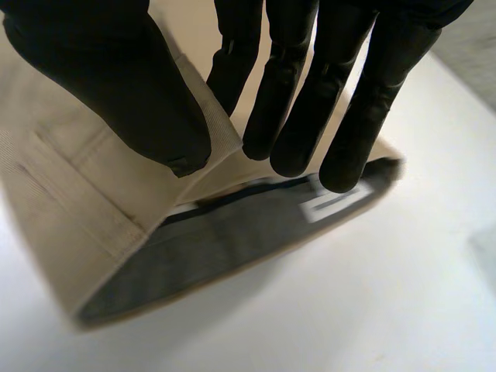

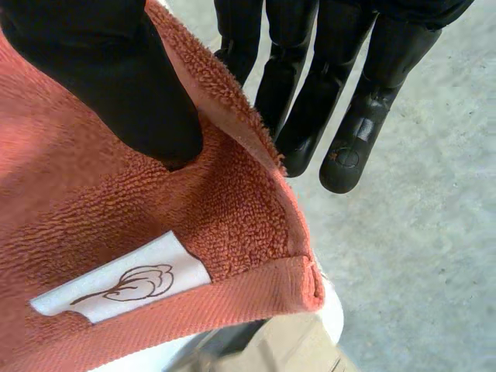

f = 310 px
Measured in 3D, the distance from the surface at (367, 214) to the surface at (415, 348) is 288mm.
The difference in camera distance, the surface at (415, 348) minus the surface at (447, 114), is 109mm.
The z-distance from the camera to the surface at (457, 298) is 546mm.
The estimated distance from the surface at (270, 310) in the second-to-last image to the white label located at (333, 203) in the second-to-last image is 109mm.
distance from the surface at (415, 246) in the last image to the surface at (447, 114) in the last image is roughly 240mm
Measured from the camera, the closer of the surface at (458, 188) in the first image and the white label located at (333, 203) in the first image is the white label located at (333, 203) in the first image.
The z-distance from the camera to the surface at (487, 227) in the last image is 500mm.
